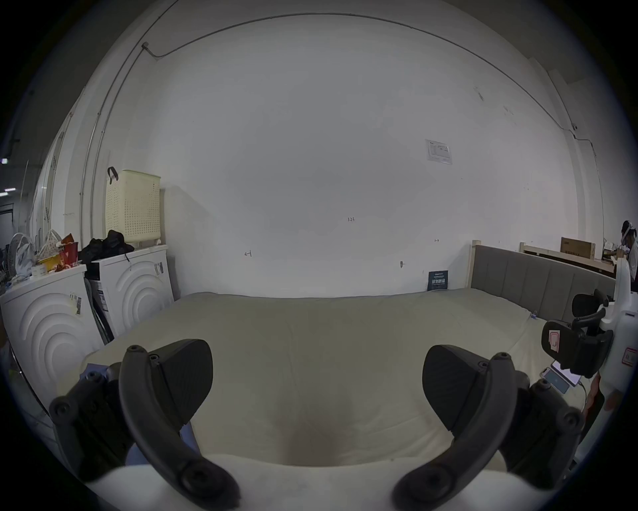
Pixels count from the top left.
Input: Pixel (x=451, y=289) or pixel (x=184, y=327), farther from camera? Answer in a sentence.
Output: Pixel (x=451, y=289) is further.
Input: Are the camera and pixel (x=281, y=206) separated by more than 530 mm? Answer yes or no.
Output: yes
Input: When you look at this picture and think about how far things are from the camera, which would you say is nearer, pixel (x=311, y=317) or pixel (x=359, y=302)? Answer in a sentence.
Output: I'd say pixel (x=311, y=317).
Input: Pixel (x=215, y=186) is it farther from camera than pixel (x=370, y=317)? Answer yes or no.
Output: yes
